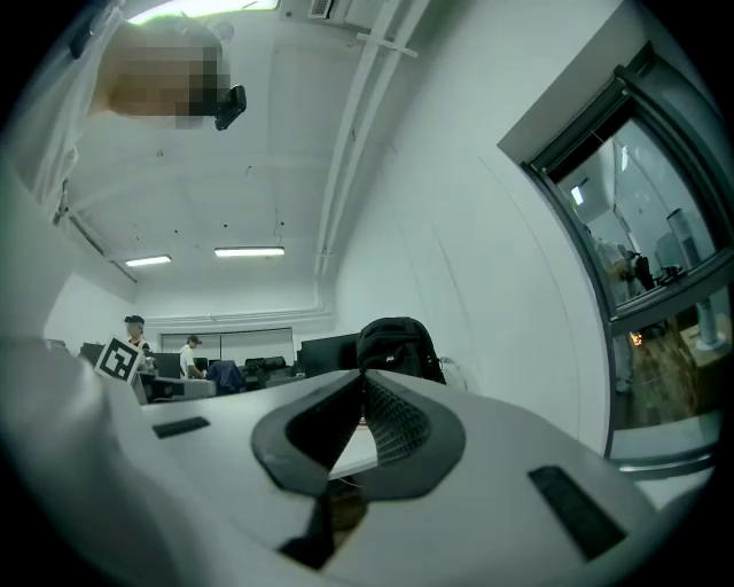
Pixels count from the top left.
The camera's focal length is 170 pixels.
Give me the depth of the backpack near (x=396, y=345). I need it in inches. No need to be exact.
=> about 24 in
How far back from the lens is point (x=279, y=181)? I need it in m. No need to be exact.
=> about 2.08 m
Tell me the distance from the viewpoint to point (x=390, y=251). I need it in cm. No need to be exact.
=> about 154 cm
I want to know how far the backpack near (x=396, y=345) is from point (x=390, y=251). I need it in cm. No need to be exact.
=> about 109 cm
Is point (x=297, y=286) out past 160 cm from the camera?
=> yes
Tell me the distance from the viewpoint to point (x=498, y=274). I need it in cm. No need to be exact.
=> about 65 cm
